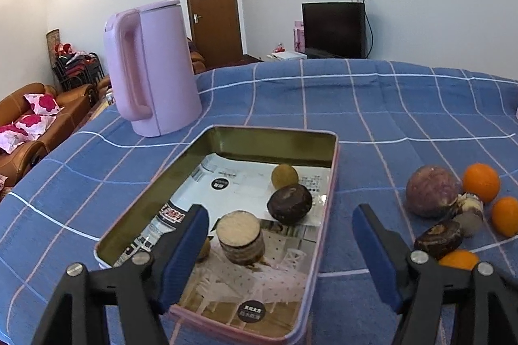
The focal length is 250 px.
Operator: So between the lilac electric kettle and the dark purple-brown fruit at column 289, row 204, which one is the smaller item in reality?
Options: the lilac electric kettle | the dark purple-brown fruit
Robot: the dark purple-brown fruit
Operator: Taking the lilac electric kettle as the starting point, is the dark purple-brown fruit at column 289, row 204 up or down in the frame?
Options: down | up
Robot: down
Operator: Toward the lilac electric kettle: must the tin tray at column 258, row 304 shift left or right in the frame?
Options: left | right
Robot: left
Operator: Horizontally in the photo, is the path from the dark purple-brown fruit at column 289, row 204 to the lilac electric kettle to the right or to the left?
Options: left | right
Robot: left
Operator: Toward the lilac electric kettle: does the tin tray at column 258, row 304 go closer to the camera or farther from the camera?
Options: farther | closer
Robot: farther
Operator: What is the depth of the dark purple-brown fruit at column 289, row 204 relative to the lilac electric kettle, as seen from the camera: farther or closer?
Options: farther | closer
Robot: closer
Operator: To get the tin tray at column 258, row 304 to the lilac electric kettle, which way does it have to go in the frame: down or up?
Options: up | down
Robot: up
